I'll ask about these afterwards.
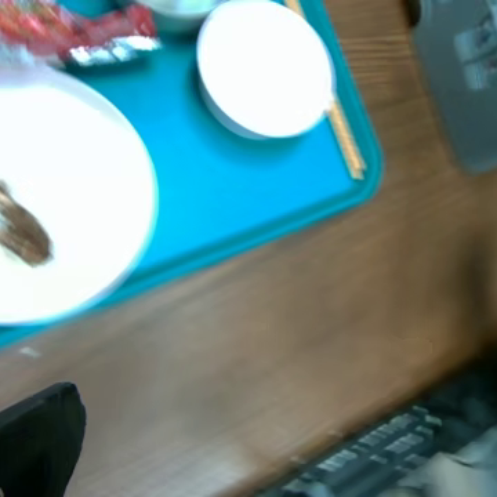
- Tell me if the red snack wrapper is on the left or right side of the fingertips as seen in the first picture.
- Left
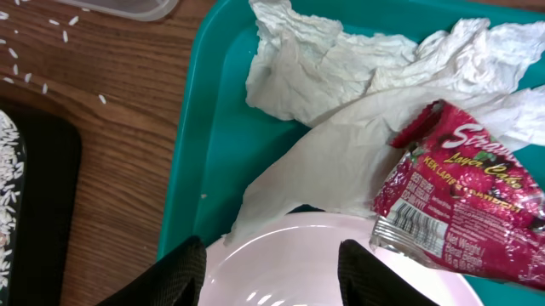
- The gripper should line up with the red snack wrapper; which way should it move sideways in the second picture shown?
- Right
